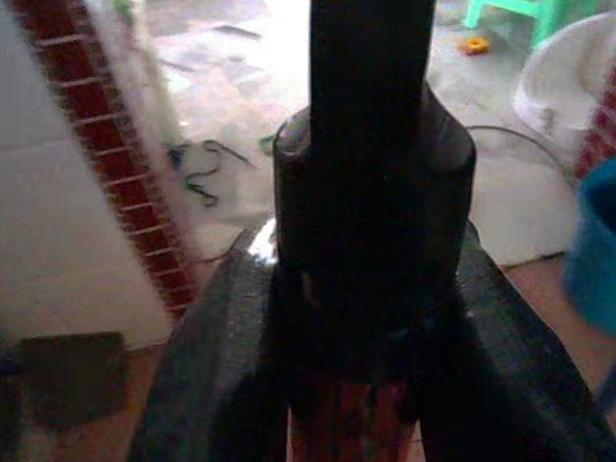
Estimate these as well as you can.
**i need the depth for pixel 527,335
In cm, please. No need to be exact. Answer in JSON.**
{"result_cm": 6}

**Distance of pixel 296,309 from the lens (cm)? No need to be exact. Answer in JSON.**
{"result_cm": 7}

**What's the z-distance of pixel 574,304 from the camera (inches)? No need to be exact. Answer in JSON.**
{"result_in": 37}

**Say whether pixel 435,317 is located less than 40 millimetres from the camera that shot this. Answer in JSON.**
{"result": false}

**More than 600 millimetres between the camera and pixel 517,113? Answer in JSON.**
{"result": true}

